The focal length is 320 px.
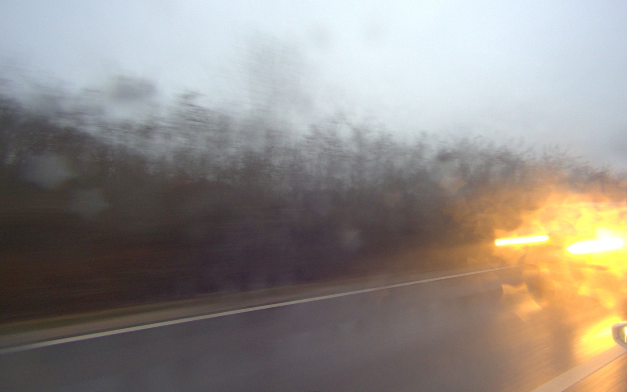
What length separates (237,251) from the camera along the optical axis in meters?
9.27

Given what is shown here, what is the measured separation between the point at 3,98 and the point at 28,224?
12.3 meters

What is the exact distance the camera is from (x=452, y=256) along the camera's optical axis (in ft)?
45.7

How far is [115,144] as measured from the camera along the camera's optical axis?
16620mm

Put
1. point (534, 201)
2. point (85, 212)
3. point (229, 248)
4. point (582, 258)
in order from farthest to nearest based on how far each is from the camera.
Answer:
point (534, 201)
point (229, 248)
point (85, 212)
point (582, 258)

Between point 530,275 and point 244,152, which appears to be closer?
point 530,275

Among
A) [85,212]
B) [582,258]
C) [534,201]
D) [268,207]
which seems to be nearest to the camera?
[582,258]

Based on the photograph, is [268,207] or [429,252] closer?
[268,207]

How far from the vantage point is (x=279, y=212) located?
9577 millimetres

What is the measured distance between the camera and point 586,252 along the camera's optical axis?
689 centimetres

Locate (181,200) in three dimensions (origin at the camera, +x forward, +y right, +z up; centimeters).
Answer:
(1050, -438, -6)

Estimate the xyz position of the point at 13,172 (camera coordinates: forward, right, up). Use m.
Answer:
(9.46, -8.89, 0.71)

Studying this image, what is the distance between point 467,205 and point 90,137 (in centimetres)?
1813

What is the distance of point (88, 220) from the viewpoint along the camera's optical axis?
302 inches

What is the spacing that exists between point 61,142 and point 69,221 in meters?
10.8

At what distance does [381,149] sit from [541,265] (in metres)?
19.1

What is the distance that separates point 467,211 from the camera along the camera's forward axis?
15889 millimetres

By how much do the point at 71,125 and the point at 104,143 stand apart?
297 centimetres

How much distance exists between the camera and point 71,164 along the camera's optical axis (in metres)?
15.9

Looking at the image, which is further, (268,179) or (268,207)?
(268,207)

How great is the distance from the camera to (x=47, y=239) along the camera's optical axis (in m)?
7.11

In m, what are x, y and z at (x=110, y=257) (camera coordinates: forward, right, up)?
(7.77, -4.96, -1.38)

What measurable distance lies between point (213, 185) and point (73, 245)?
466 centimetres
